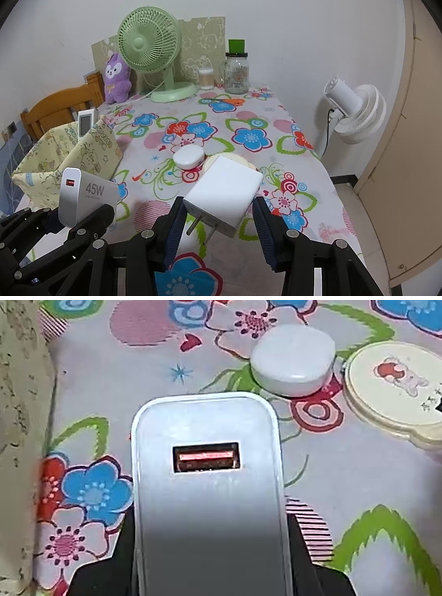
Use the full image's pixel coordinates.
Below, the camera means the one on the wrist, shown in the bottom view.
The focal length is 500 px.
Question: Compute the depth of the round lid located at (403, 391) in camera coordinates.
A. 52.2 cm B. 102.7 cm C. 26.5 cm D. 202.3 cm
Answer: C

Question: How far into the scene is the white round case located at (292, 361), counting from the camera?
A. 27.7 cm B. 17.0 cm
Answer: A

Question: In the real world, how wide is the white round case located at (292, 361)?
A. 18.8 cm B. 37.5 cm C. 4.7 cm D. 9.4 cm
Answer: C

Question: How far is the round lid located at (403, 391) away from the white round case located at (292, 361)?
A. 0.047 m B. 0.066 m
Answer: B

